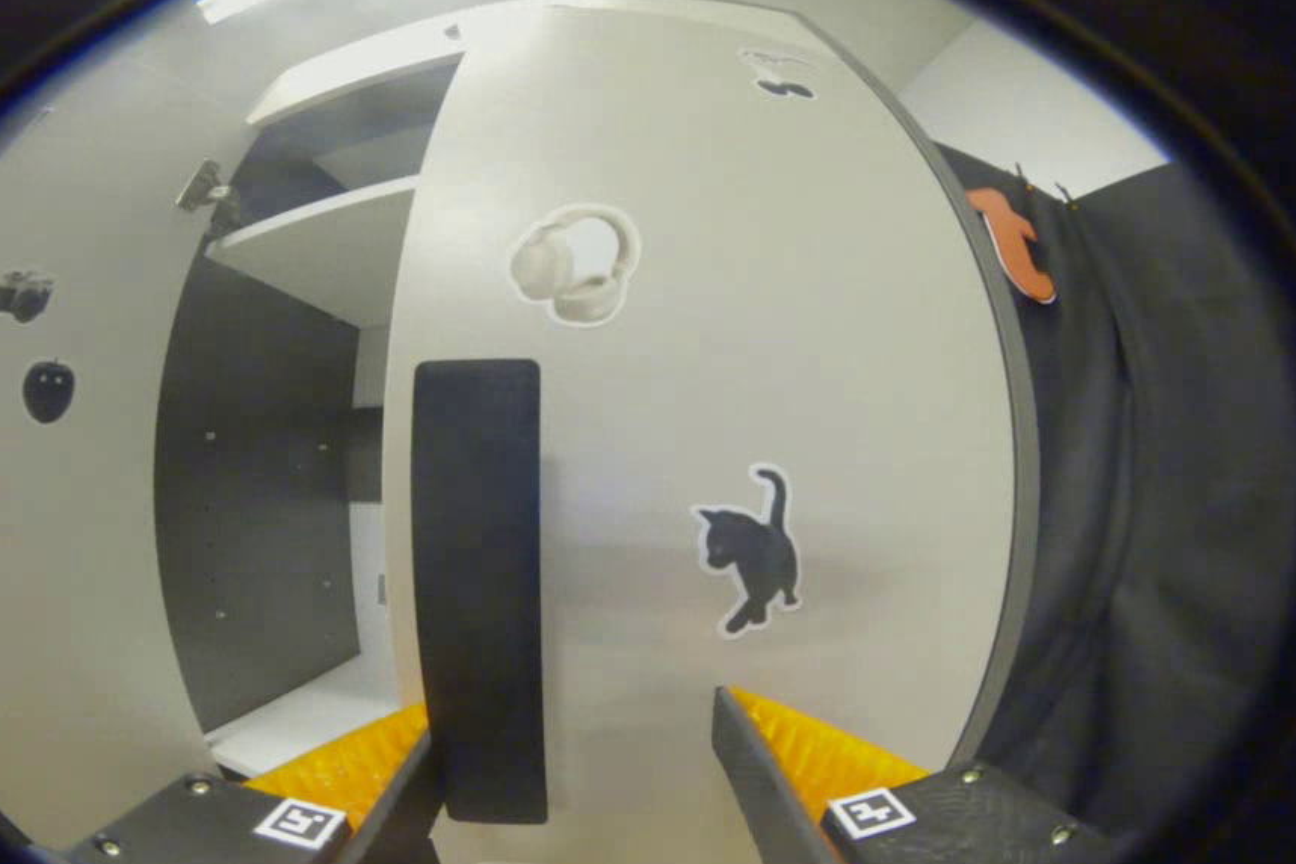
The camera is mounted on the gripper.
The breadth of the handle near (476, 594) is about 3.2 cm.
The distance from the camera to the handle near (476, 594) is 11.6 cm.
